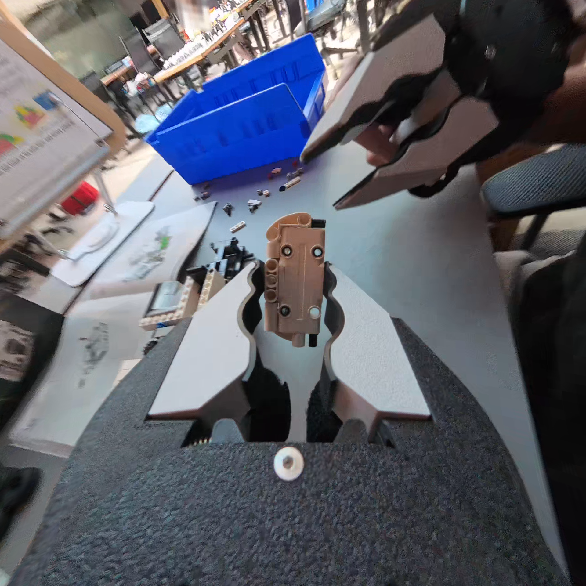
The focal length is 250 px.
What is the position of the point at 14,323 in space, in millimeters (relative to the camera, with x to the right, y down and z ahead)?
(-370, 41, 327)

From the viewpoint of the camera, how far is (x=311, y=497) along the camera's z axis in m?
0.045

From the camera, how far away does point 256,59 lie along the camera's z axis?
18.48 inches

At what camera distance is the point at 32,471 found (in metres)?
0.244

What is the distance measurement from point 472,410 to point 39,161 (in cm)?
57.9

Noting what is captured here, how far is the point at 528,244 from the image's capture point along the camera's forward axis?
0.674m

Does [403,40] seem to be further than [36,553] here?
Yes

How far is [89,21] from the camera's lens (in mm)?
4577

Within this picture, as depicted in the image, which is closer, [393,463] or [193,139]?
[393,463]

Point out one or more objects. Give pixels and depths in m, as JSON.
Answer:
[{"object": "partly built model", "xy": [177, 301], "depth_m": 0.225}, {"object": "chair", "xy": [539, 180], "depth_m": 0.277}, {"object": "blue bin", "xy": [241, 133], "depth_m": 0.392}, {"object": "grey table", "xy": [396, 269], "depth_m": 0.228}]

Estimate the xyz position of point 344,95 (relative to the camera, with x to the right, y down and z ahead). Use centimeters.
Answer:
(2.7, -10.6, 13.1)

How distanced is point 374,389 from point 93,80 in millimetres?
5301

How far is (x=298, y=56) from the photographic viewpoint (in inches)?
17.85

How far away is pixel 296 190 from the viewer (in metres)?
0.359

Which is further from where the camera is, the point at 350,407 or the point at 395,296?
the point at 395,296

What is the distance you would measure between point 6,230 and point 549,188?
26.94 inches

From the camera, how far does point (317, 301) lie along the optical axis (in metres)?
0.130

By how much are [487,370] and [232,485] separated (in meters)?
0.181
